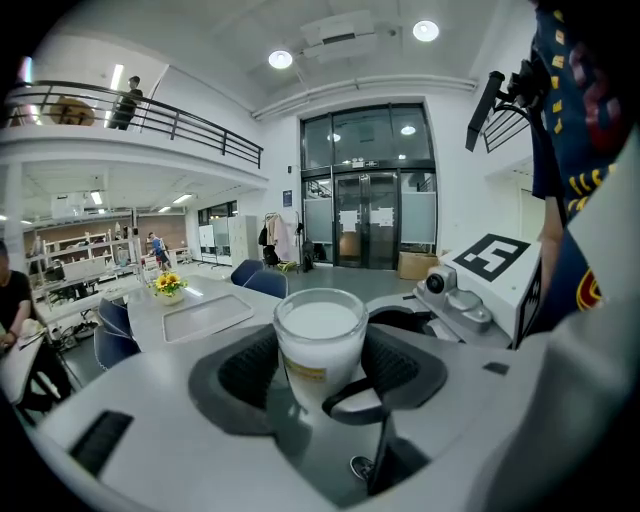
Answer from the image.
When you look at this photo, can you tell me which of the two, the spot at pixel x=236, y=270 or the spot at pixel x=407, y=204, is positioned farther away from the camera that took it? -> spot at pixel x=407, y=204
How far off is the spot at pixel x=377, y=260 from whoever took this picture in m? Leave out the unit. -> 3.74
The spot at pixel x=234, y=238 to the spot at pixel x=362, y=123, how far in m? Leave out the unit. -> 5.04
What depth does the camera see the spot at pixel x=234, y=238 at in m? Leave out the unit. -> 4.33
